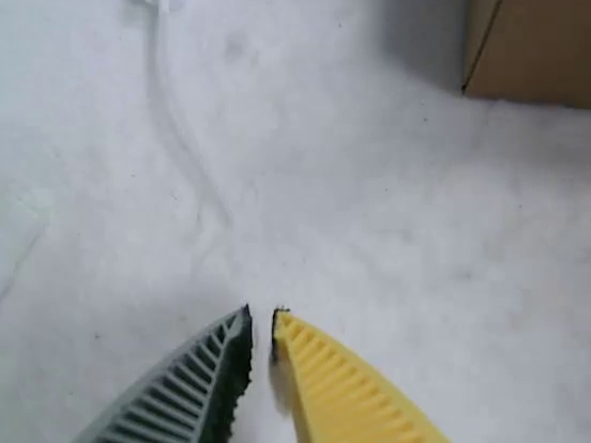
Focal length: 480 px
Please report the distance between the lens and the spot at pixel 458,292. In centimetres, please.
roughly 19.0 cm
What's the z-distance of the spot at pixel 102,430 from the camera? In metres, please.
roughly 0.085 m
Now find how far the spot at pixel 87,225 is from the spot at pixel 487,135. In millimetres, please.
roughly 174 mm
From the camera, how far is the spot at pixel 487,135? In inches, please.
roughly 8.2 in
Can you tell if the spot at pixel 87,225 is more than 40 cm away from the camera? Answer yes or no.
no
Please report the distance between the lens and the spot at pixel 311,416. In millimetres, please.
roughly 94 mm
